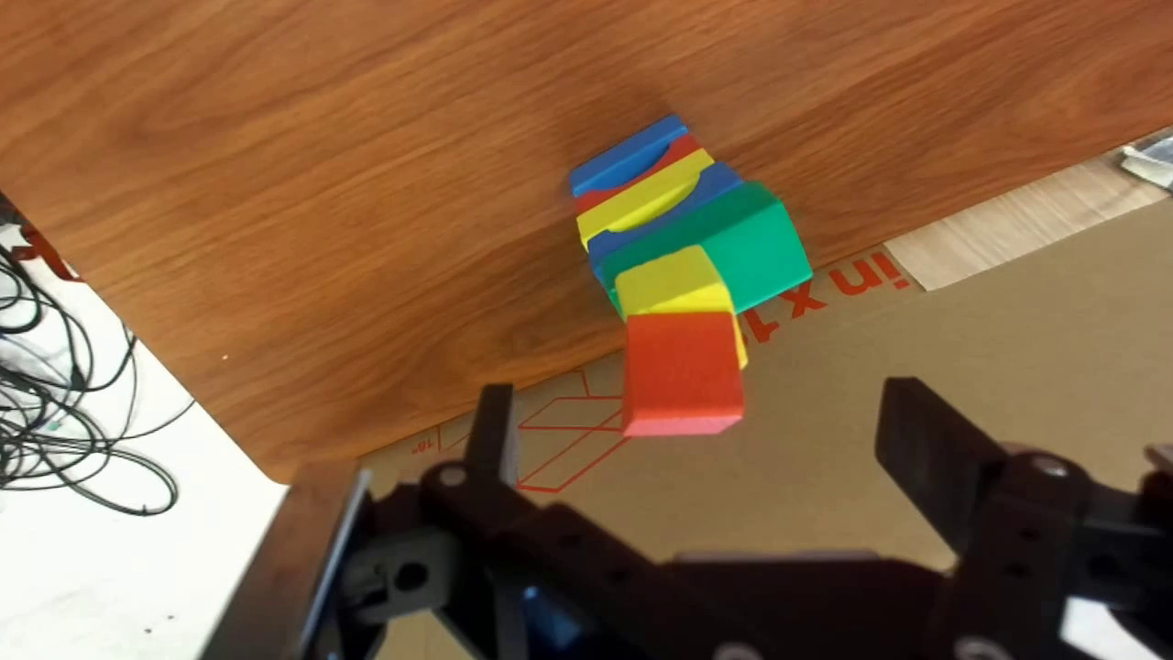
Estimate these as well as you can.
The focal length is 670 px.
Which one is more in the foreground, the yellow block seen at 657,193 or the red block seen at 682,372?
the red block
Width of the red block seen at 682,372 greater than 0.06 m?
no
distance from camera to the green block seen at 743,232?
approx. 0.209 m
